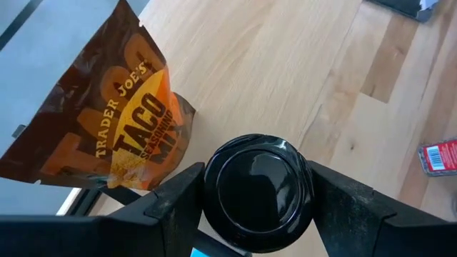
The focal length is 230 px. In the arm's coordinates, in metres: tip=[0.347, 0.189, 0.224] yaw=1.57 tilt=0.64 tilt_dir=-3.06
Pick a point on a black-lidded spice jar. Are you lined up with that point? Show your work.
Black-lidded spice jar: at (258, 192)
Spot straight below the gripper: (251, 170)
Offset right in the picture: about 0.002 m
Offset up in the picture: about -0.011 m
Picture right, in the arm's axes = (cos(yaw), sin(yaw)) = (cos(1.57), sin(1.57)) = (0.001, 1.000)
Picture up, in the arm's axes = (-sin(yaw), cos(yaw)) = (-1.000, 0.001)
Move = offset right * picture right + offset up * picture up = 0.002 * (0.001, 1.000) + (-0.011) * (-1.000, 0.001) = (0.011, 0.002) m
New position = tip + move = (0.347, 0.189) + (0.011, 0.002) = (0.358, 0.191) m
Distance to move = sqrt(0.011^2 + 0.002^2) = 0.011 m
Lined up (within 0.02 m)? 0.011 < 0.02, so yes
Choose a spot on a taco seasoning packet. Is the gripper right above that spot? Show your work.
Taco seasoning packet: at (125, 121)
Spot straight below the gripper: (251, 170)
Offset right in the picture: about -0.061 m
Offset up in the picture: about 0.023 m
Picture right, in the arm's axes = (cos(yaw), sin(yaw)) = (cos(1.57), sin(1.57)) = (0.001, 1.000)
Picture up, in the arm's axes = (-sin(yaw), cos(yaw)) = (-1.000, 0.001)
Move = offset right * picture right + offset up * picture up = -0.061 * (0.001, 1.000) + 0.023 * (-1.000, 0.001) = (-0.023, -0.061) m
New position = tip + move = (0.347, 0.189) + (-0.023, -0.061) = (0.324, 0.128) m
Distance to move = sqrt((-0.023)^2 + (-0.061)^2) = 0.065 m
Lined up (within 0.02 m)? 0.065 >= 0.02, so no
